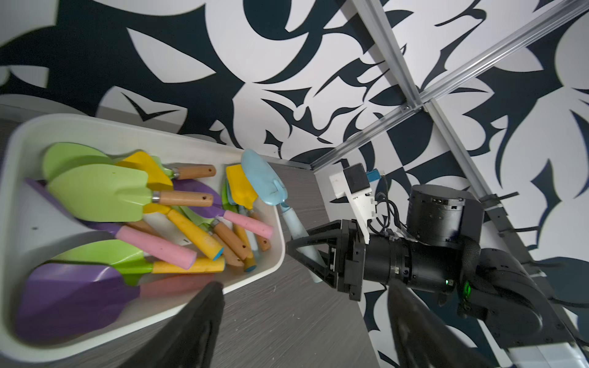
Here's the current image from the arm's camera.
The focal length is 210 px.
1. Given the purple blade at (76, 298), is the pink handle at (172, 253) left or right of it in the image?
right
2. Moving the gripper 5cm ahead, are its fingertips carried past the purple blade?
No
